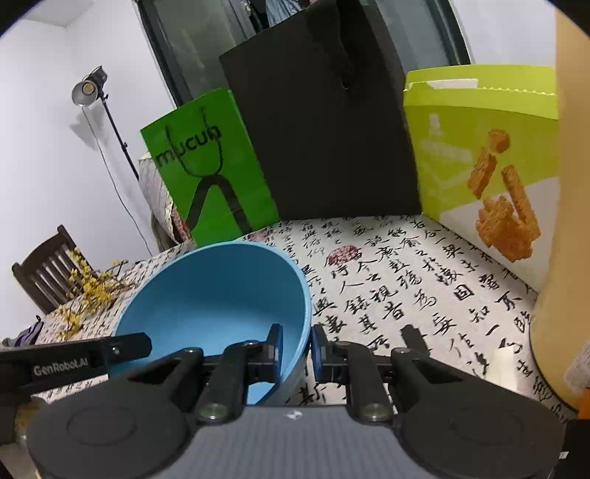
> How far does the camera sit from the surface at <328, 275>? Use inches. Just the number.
13.2
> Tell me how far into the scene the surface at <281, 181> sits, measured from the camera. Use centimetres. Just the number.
46.8
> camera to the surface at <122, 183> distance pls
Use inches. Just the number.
61.7
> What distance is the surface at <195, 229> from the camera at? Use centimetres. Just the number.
52.3
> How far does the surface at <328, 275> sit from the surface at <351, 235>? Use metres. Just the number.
0.092
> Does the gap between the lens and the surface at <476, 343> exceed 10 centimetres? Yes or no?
yes
